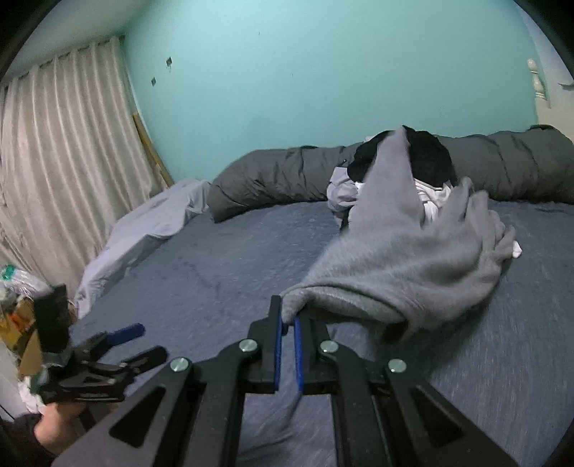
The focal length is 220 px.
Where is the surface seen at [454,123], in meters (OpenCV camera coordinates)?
(0.744, -0.547, 0.650)

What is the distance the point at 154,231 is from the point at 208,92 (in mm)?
925

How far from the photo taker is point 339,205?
0.603 meters

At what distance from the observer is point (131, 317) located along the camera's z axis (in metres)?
0.584

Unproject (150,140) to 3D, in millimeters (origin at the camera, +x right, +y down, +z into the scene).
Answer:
(-1236, -959, 1534)

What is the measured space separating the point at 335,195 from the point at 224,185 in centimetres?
55.2

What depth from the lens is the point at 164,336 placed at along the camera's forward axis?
1.599 ft

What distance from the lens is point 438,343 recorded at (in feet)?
0.907

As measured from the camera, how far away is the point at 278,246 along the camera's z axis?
0.697 metres

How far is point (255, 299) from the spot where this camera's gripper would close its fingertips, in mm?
413

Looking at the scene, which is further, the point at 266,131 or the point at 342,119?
the point at 266,131

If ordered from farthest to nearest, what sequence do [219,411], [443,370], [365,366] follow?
[443,370], [365,366], [219,411]

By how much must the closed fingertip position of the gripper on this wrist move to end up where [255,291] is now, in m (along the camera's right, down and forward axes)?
(-0.083, 0.076, 0.421)

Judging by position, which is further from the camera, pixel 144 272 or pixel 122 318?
pixel 144 272

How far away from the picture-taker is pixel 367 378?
0.204 feet

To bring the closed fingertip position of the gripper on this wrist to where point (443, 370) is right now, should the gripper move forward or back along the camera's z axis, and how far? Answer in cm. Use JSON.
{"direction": "forward", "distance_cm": 10.6}

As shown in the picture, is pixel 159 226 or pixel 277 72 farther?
pixel 159 226

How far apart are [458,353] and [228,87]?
149.8 cm

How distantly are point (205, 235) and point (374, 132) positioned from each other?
930 millimetres

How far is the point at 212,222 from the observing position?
41.50 inches

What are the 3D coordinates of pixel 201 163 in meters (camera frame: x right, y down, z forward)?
(-0.638, -0.612, 1.456)

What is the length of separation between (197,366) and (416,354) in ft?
1.146

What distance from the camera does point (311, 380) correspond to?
0.215 ft

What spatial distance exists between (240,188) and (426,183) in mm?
730

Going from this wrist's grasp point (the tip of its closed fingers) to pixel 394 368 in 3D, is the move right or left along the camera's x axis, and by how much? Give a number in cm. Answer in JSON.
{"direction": "right", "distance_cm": 3.7}

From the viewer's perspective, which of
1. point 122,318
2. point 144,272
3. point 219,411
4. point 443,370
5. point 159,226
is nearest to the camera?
point 219,411

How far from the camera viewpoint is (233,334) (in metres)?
0.450
